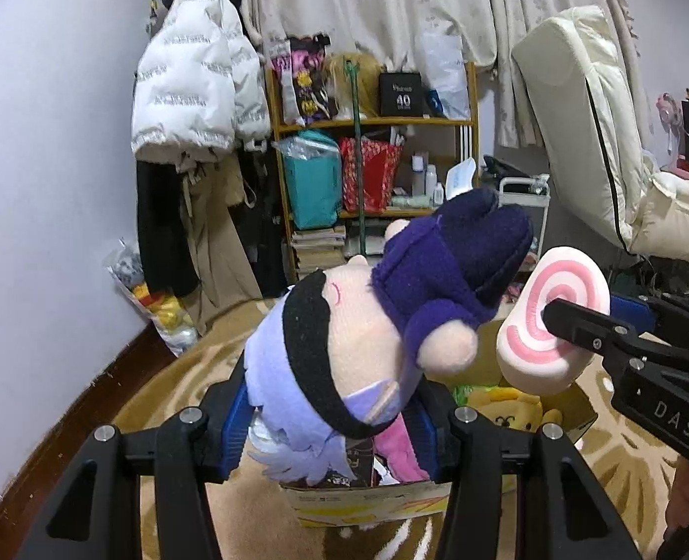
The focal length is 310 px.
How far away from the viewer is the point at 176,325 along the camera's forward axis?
1.01 metres

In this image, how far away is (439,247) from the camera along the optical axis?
0.238ft

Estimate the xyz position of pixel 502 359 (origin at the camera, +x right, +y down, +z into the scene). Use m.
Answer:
(0.084, 0.042, 0.144)

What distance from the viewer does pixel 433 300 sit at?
7.1cm

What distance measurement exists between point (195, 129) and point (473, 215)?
74.7cm

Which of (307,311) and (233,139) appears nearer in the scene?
(307,311)

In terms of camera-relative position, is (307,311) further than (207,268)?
No

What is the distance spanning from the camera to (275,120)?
0.91 meters

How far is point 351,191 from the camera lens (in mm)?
1019

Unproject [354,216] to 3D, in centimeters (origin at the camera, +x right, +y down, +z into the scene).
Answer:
(3.6, -22.1, 104.9)

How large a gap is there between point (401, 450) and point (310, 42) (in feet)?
3.54

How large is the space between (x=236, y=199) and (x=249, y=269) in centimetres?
25.9

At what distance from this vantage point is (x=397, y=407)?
79 millimetres

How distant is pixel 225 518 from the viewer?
20.9 cm

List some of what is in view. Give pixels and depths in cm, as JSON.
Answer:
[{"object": "purple-hooded doll", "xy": [381, 330], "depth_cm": 7.7}, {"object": "tan patterned rug", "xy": [212, 358], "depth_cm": 44.3}]

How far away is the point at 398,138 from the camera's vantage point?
962mm

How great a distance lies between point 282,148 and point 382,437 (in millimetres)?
908

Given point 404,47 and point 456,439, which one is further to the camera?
point 404,47
